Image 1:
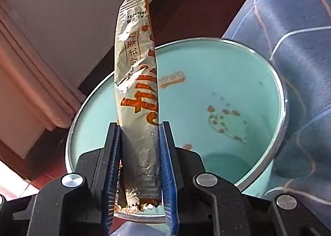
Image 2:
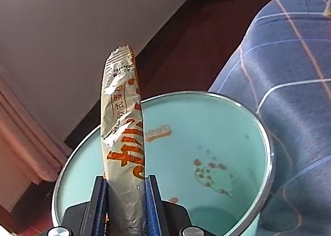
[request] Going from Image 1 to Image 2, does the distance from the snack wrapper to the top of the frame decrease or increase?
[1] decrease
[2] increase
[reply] [2]
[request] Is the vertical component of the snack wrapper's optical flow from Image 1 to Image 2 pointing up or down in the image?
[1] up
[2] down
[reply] [2]
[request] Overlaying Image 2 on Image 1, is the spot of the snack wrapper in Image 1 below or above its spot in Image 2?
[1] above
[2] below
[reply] [1]
